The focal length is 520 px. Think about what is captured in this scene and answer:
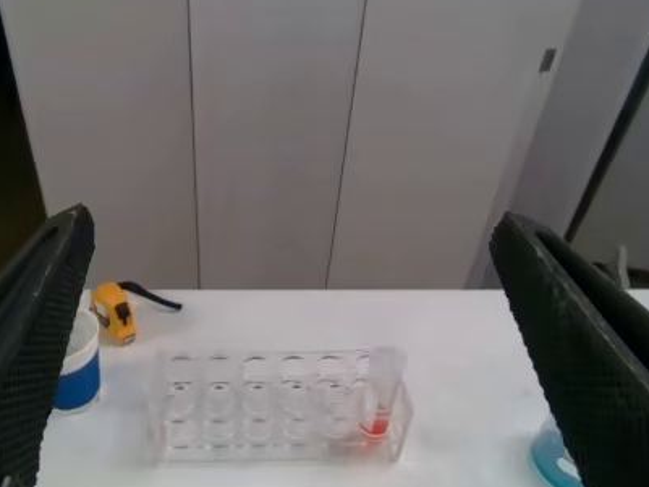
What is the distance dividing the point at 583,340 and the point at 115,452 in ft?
1.60

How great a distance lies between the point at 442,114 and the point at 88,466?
99.7cm

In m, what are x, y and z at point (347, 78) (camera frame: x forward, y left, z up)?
(1.217, -0.047, 0.377)

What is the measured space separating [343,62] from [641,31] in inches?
23.49

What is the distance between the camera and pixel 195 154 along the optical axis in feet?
4.28

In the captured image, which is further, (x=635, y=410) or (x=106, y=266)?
(x=106, y=266)

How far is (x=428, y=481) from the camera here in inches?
19.77

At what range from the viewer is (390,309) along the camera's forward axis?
26.95 inches

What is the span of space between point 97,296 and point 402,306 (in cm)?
37.7

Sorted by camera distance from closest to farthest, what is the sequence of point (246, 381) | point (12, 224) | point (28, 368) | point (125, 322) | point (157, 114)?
1. point (28, 368)
2. point (246, 381)
3. point (125, 322)
4. point (157, 114)
5. point (12, 224)

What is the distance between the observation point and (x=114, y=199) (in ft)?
4.05

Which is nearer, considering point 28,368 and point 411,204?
point 28,368

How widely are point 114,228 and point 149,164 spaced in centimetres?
19.4

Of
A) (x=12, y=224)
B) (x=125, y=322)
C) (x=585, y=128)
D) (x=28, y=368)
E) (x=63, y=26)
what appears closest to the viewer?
(x=28, y=368)

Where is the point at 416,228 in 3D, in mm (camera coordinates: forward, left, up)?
(1356, -223, 36)

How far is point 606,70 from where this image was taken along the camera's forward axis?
1222 mm

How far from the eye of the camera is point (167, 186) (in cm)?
131.1

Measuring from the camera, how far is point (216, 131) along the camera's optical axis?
1279 mm

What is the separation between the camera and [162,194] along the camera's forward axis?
1.32 meters

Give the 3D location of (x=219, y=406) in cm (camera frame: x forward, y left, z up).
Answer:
(46.4, 9.5, -14.8)

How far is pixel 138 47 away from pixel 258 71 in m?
0.27

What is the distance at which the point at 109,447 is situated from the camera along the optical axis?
0.48 m
